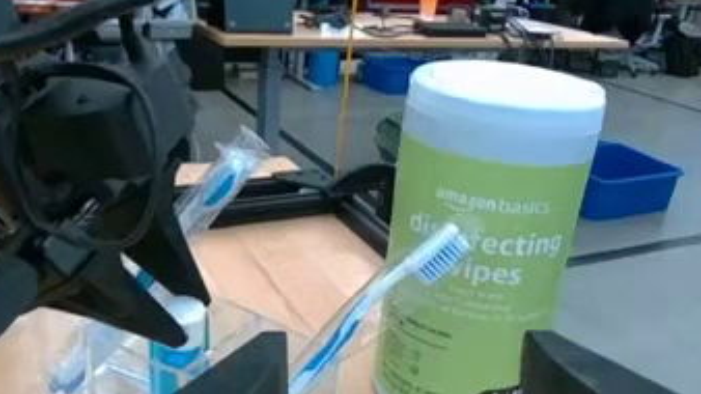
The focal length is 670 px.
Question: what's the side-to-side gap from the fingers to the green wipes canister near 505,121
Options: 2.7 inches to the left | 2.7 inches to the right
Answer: 2.7 inches to the right

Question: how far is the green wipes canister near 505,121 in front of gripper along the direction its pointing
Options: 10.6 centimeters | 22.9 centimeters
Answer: 22.9 centimeters

